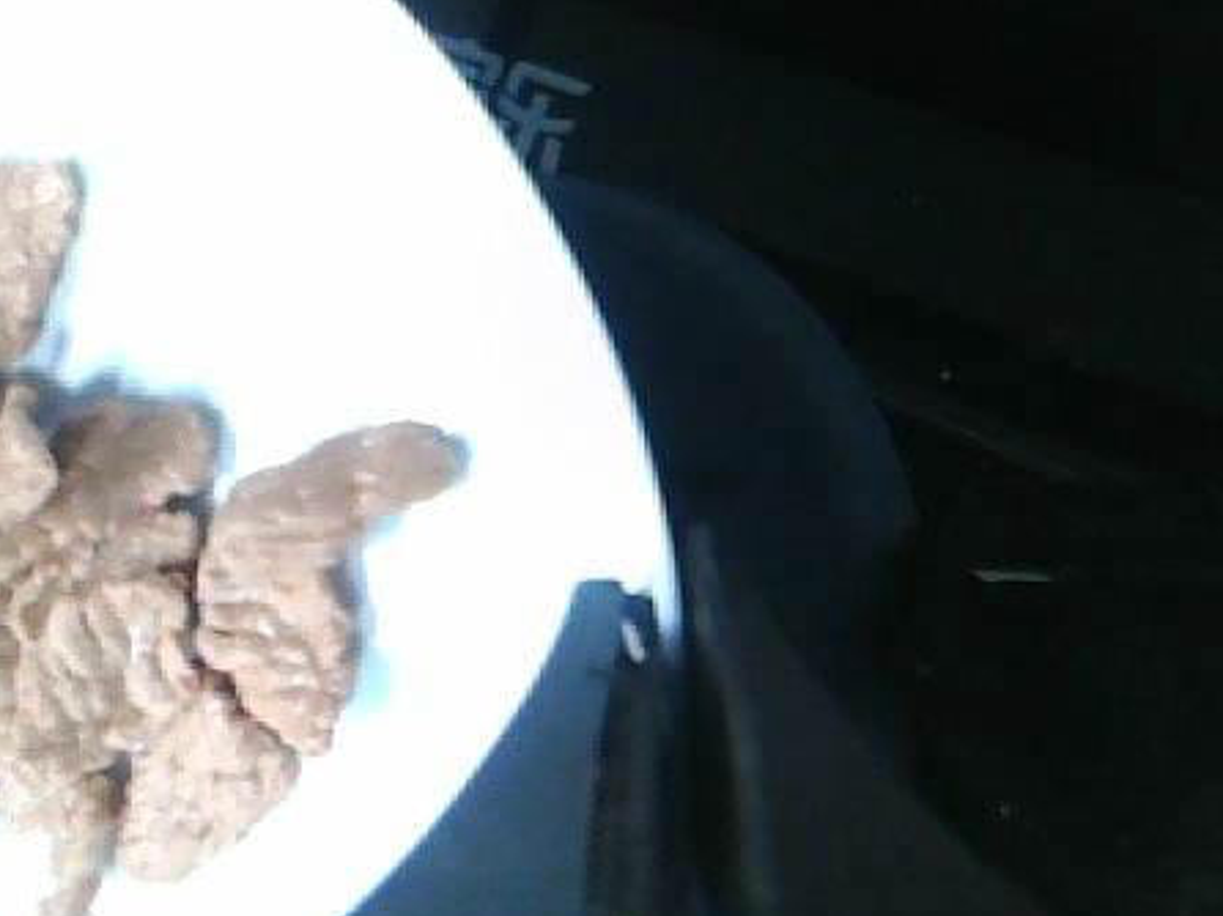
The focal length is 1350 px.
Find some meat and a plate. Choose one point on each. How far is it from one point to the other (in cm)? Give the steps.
Meat: pixel (278, 626), depth ≈ 13.6 cm
Plate: pixel (319, 250), depth ≈ 13.4 cm
Gap across the image ≈ 3.8 cm
Depth gap = 13.6 - 13.4 = 0.2 cm
Total distance = √(gap across the image² + depth gap²) = √(3.8² + 0.2²) = 3.8 cm
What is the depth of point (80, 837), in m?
0.140
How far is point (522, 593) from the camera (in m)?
0.128
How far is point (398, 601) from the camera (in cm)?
13.4
